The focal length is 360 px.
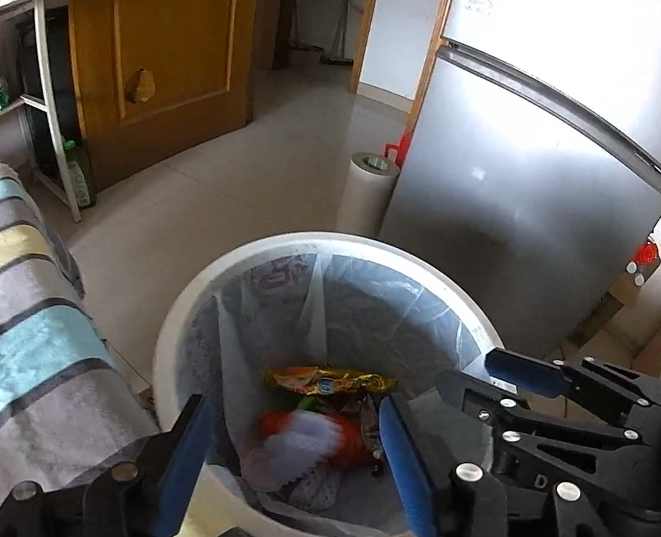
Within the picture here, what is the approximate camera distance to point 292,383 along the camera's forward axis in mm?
331

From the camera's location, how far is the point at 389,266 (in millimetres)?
303

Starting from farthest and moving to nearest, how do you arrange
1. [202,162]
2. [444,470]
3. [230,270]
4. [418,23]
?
[418,23], [202,162], [230,270], [444,470]

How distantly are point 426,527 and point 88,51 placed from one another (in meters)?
1.196

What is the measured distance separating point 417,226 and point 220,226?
569 millimetres

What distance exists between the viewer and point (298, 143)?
4.912ft

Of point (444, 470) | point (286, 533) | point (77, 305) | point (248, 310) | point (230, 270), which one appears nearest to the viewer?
point (444, 470)

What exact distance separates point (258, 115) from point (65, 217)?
107.9 cm

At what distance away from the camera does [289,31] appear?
236.3 centimetres

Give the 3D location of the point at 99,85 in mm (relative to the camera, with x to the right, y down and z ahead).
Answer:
(-675, -586, 826)

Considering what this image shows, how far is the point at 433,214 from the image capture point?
68.8 cm

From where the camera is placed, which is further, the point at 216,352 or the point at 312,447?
the point at 312,447

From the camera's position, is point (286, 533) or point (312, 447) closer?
point (286, 533)

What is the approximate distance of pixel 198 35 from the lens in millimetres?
1031

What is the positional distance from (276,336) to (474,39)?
551mm

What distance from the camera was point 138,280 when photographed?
80.1 centimetres

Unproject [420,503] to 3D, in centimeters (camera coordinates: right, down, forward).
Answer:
(2.3, 5.4, 7.0)

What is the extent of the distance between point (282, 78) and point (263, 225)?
5.816 feet

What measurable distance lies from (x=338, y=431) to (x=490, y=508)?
26.0 centimetres

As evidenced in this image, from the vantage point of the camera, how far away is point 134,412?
131mm

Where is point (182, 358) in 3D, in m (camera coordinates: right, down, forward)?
(-0.092, 0.055, 0.206)

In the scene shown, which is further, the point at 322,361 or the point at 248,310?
the point at 322,361

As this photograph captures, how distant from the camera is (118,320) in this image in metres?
0.709
